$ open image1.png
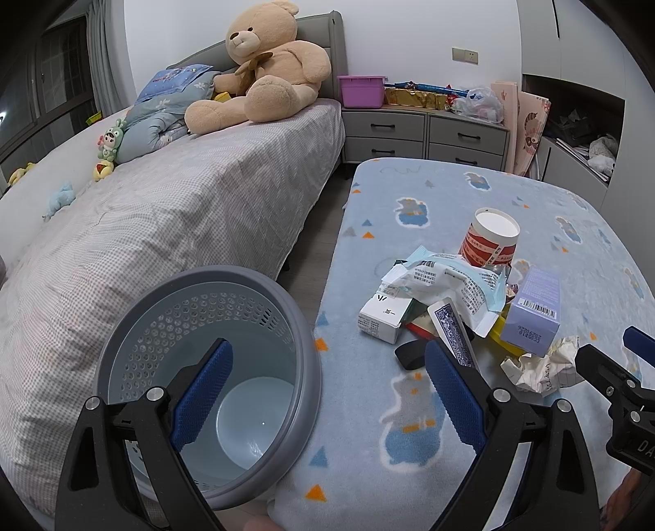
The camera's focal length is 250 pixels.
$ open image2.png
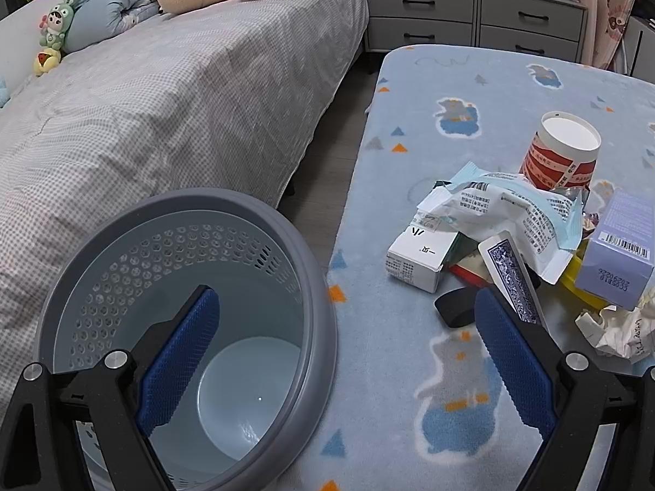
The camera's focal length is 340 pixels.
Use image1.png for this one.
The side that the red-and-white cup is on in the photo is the right.
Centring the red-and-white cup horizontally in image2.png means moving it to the left.
